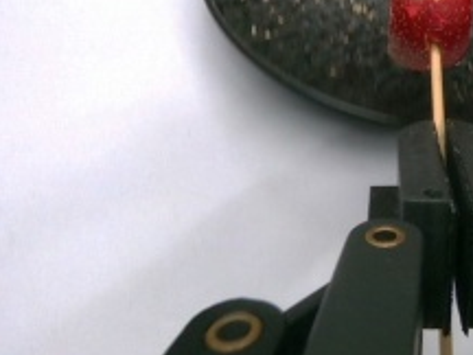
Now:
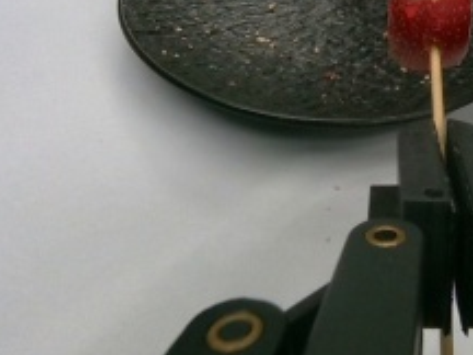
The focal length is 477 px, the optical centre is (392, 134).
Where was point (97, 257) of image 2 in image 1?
[196, 279]
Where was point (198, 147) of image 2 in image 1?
[293, 145]
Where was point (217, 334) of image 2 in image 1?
on the gripper
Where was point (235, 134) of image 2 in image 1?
[333, 129]
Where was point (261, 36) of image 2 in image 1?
[357, 3]
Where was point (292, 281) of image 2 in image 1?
hidden
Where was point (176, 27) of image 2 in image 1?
out of view
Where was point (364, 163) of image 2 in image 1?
out of view
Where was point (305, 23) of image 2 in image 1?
out of view
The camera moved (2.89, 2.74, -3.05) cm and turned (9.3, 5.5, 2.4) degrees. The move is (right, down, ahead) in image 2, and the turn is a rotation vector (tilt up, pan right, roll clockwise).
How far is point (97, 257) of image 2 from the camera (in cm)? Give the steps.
In image 1: (196, 279)
Lens distortion: small
Corrected for the turn = (196, 279) rotated by (-9.3, -5.5, -2.4) degrees = (133, 389)
Shift in y = 389 - 257 = 132 px
Pixels from centre = 389 - 134 = 255 px
Depth = (focal length * move down - pixels from centre * move ahead) / shift = (477 * 2.74 - 255 * (-3.05)) / 132 = (1306.98 - (-777.75)) / 132 = 2084.73 / 132 = 15.8 cm
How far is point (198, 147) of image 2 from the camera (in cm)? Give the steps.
In image 1: (293, 145)
Lens distortion: small
Corrected for the turn = (293, 145) rotated by (-9.3, -5.5, -2.4) degrees = (244, 230)
Shift in y = 230 - 147 = 83 px
Pixels from centre = 230 - 134 = 96 px
Depth = (focal length * move down - pixels from centre * move ahead) / shift = (477 * 2.74 - 96 * (-3.05)) / 83 = (1306.98 - (-292.8)) / 83 = 1599.78 / 83 = 19.3 cm
